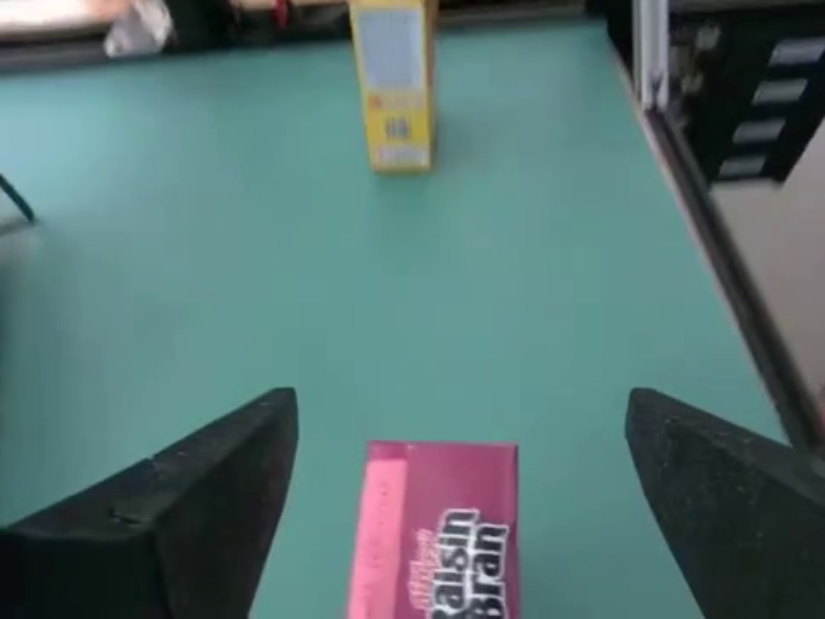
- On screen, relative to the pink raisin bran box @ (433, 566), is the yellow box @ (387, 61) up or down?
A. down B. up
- B
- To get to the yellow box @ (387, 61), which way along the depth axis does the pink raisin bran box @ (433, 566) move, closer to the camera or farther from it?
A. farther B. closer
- A
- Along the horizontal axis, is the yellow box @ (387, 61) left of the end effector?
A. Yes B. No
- A
